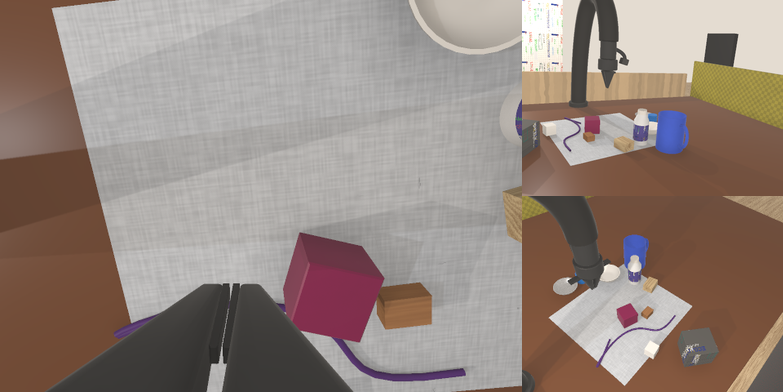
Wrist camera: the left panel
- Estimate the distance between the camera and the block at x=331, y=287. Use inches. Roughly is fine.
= 8
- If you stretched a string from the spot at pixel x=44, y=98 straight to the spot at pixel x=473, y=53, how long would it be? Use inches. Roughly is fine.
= 11
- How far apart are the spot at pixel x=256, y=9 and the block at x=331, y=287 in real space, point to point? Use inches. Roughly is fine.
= 7
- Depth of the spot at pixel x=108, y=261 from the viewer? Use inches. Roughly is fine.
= 10
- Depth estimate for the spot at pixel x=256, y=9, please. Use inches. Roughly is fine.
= 8
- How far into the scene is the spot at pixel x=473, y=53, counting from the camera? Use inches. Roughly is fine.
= 8
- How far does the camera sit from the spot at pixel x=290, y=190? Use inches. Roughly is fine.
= 10
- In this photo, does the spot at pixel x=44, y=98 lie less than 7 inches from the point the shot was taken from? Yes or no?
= No.
